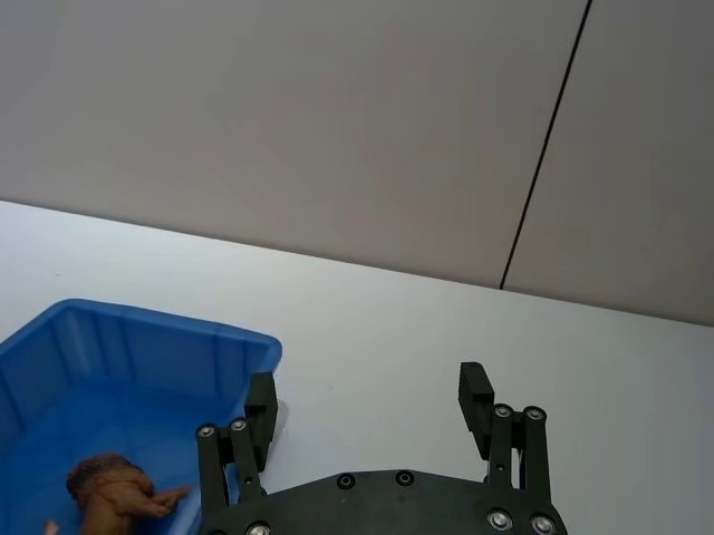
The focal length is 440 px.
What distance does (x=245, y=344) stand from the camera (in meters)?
0.318

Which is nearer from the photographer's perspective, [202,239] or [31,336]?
[31,336]

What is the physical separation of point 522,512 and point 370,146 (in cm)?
44.1

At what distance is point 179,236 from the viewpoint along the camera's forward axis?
57.6cm

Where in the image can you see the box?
[146,336]

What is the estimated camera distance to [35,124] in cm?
55.4

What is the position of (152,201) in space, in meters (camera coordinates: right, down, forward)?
(-0.269, -0.089, 0.579)

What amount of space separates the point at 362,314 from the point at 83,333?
0.844ft

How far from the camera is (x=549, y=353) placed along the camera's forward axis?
1.472 feet

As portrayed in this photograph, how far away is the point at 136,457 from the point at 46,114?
468 mm

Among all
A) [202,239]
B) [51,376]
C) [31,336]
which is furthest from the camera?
[202,239]

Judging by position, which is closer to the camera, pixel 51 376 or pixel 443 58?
pixel 51 376

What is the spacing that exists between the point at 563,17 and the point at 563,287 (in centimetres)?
29.4

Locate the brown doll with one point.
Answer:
(113, 485)

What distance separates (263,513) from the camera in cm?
10.0

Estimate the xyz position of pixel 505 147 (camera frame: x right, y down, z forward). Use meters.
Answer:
(0.162, -0.129, 0.469)

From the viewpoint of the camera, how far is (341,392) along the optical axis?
38.0 centimetres

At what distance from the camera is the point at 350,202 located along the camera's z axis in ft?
1.746

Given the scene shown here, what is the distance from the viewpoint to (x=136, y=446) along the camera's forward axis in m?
0.311
